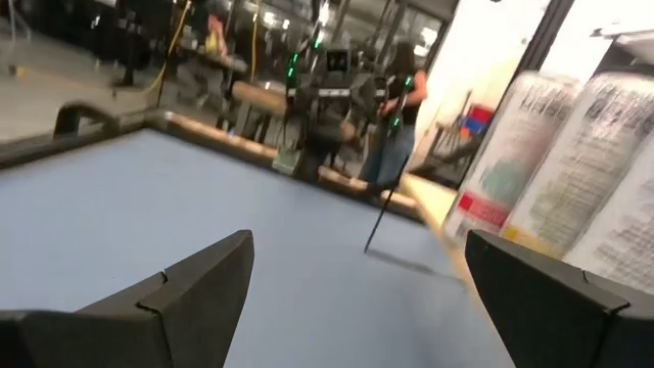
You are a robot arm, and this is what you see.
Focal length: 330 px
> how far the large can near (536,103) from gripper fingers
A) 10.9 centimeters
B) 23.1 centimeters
B
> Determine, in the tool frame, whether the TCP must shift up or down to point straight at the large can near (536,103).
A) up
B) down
A
